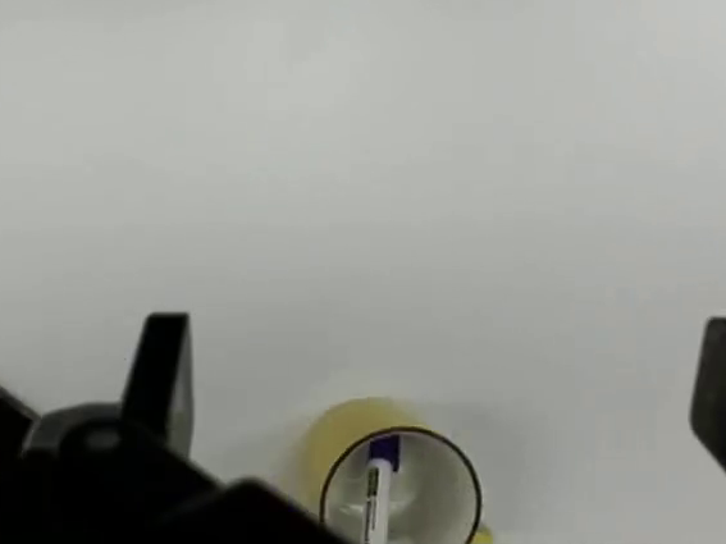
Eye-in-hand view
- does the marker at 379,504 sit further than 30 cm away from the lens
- yes
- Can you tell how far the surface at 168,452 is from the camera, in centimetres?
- 11 cm
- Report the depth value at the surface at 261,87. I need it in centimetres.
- 58 cm
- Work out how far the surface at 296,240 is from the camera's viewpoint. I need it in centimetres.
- 60 cm
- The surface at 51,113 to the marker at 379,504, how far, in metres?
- 0.31 m
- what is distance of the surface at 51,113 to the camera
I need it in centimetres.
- 55 cm
